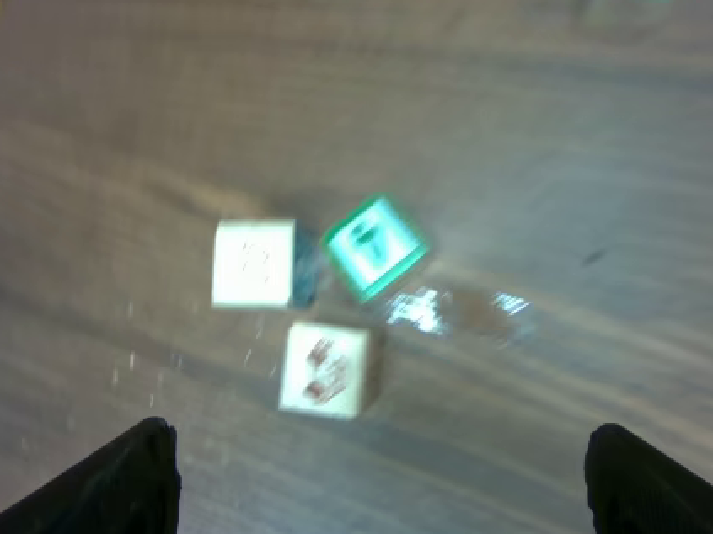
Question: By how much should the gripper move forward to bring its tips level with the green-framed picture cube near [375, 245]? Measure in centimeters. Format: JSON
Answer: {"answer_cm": 11}

